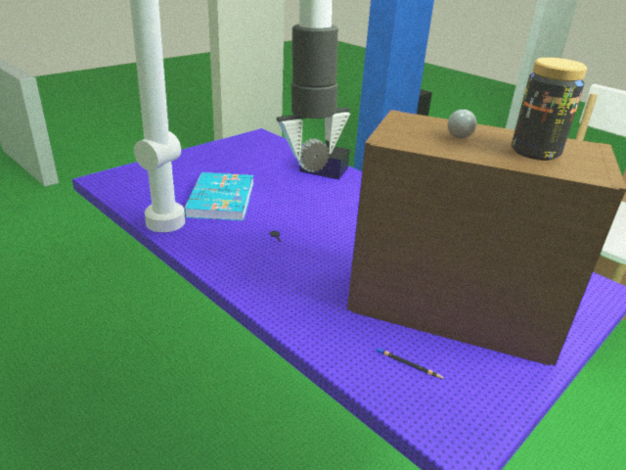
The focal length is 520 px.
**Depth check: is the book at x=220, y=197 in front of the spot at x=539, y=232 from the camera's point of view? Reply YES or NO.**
NO

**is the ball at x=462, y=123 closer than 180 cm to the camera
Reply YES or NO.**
YES

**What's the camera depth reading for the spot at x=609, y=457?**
about 155.6 cm

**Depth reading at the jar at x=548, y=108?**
about 65.4 cm

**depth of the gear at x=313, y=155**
about 82.0 cm

